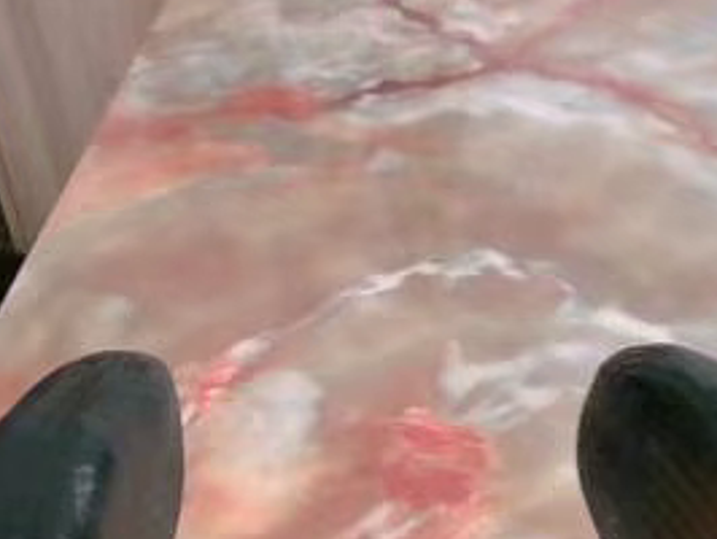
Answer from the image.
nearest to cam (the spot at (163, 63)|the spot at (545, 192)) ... the spot at (545, 192)
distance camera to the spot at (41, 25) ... 1203 mm
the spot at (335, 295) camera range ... 402 mm
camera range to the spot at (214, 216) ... 461 mm
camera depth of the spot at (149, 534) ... 89 mm
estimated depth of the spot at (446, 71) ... 583 mm
